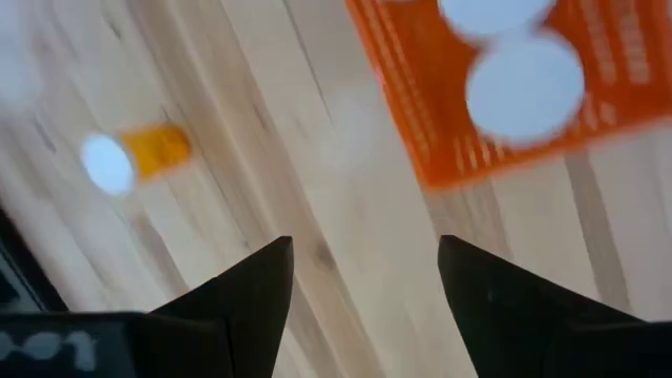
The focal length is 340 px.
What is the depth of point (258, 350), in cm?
7.6
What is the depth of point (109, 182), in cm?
24.7
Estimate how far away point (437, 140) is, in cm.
21.7
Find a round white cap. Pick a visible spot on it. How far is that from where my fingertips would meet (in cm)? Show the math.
Where the fingertips would meet: at (370, 251), depth ≈ 11.0 cm
Round white cap: at (526, 85), depth ≈ 14.2 cm
Forward = object depth - fingertip depth = 14.2 - 11.0 = 3.2 cm
Right of the fingertips ≈ 6.9 cm
Down from the fingertips ≈ -6.4 cm
Distance = sqrt(forward^2 + right^2 + down^2) = sqrt(3.2^2 + 6.9^2 + (-6.4)^2) = 9.9 cm
